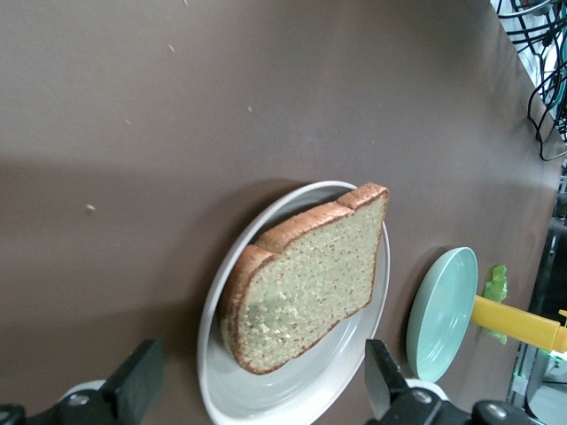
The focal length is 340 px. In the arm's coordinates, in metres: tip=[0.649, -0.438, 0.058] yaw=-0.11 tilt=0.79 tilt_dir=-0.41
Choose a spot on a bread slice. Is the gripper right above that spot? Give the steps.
Bread slice: at (306, 279)
Spot straight below the gripper: (208, 305)
Error right in the image ≈ 0.063 m
Error up in the image ≈ 0.000 m
Image right, in the arm's axes = (cos(yaw), sin(yaw)) = (cos(-0.11), sin(-0.11)) = (0.994, -0.110)
Image up, in the arm's axes = (-sin(yaw), cos(yaw)) = (0.110, 0.994)
Move = error right * image right + error up * image up = 0.063 * (0.994, -0.110) + 0.000 * (0.110, 0.994) = (0.063, -0.007) m
New position = tip + move = (0.649, -0.438) + (0.063, -0.007) = (0.712, -0.445) m
Length of the move = sqrt(0.063^2 + (-0.007)^2) = 0.063 m
Lined up (within 0.02 m)? 0.063 >= 0.02, so no
